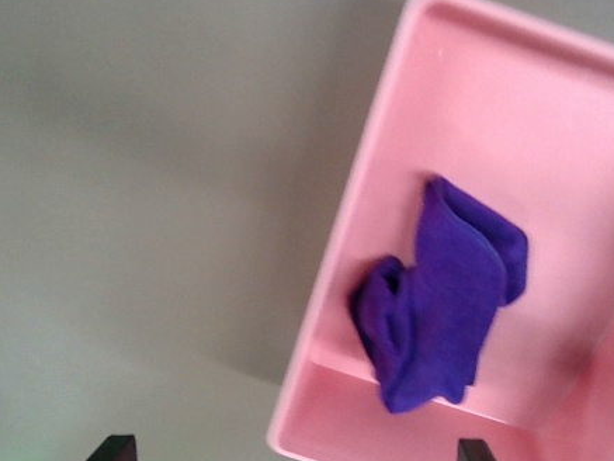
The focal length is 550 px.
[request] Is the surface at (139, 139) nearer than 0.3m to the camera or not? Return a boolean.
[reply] False
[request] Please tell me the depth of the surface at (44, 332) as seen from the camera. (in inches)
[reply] 20.5in.
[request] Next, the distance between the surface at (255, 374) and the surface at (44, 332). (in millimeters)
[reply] 204mm.
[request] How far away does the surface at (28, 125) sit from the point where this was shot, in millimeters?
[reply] 434mm.
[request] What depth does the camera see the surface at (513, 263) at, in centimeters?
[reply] 38.0cm.
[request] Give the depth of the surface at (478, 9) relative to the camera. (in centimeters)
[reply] 27.1cm.
